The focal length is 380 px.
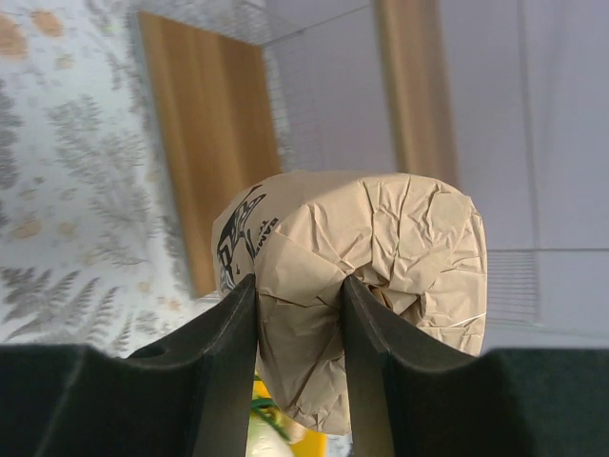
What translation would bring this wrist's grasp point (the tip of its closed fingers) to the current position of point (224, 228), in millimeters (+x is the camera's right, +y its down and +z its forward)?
(-40, -22, 43)

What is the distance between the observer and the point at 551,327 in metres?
0.488

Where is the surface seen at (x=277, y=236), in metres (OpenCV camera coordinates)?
(-0.009, 0.001, 0.125)

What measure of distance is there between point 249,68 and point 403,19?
0.881ft

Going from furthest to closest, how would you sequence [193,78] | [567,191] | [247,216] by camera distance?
[567,191] > [193,78] > [247,216]

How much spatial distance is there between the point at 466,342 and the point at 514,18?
1.380 ft

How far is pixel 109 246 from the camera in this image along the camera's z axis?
1.088 feet

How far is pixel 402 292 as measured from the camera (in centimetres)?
14.7

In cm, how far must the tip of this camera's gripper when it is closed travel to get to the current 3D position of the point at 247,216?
3.8

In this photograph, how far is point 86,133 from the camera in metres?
0.318

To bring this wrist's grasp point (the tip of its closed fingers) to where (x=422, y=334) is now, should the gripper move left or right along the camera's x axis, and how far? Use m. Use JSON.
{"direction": "right", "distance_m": 0.028}

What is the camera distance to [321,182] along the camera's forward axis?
145 millimetres

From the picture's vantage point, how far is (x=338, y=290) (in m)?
0.133

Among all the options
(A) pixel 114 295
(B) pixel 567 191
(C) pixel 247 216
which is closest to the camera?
(C) pixel 247 216

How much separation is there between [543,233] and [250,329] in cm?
47.4

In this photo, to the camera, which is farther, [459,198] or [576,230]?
[576,230]

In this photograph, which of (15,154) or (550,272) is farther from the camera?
(550,272)

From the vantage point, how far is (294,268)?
12.7 cm

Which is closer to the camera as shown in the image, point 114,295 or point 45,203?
point 45,203

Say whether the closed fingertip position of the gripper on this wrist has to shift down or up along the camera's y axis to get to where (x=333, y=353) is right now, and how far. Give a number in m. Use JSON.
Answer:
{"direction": "down", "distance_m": 0.025}

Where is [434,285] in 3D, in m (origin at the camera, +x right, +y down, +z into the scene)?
(0.052, 0.021, 0.150)

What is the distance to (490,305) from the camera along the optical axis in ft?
1.704

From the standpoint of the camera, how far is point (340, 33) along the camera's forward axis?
1.673ft

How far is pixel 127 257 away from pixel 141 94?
0.159 meters

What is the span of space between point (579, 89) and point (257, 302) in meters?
0.465

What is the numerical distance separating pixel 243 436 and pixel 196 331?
37 mm

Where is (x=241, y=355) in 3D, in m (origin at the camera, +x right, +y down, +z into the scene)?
(-0.017, 0.032, 0.097)
